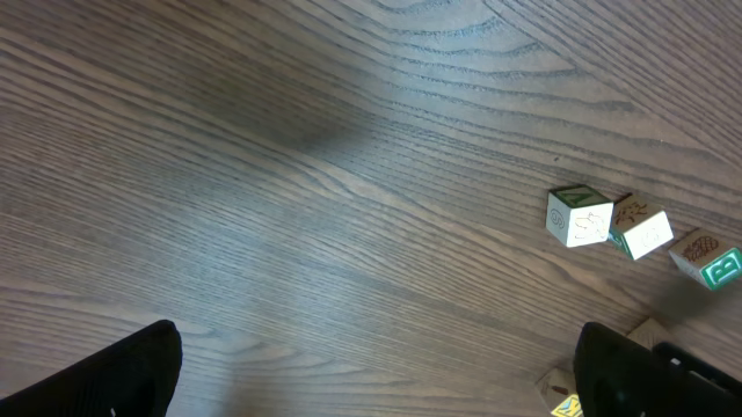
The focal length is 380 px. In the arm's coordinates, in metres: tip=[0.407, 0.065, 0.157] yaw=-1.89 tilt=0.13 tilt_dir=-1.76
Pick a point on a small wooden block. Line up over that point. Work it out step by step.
Small wooden block: pixel (640, 233)
Where the gripper would land: (340, 154)
Gap right in the picture ≈ 0.205 m
Gap up in the picture ≈ -0.053 m
Picture right, in the arm's axes = (cos(yaw), sin(yaw)) = (cos(-1.89), sin(-1.89)) = (-0.314, -0.949)
Picture up, in the arm's axes = (-sin(yaw), cos(yaw)) = (0.949, -0.314)
Move = gap right · picture right + gap up · picture up = 0.205 · (-0.314, -0.949) + (-0.053) · (0.949, -0.314) = (-0.115, -0.178) m
Goal = tip + move = (0.407, 0.065) + (-0.115, -0.178) = (0.292, -0.113) m
Length of the move = √((-0.115)² + (-0.178)²) = 0.212 m
Already lined up (within 0.02 m)? 0.212 ≥ 0.02, so no
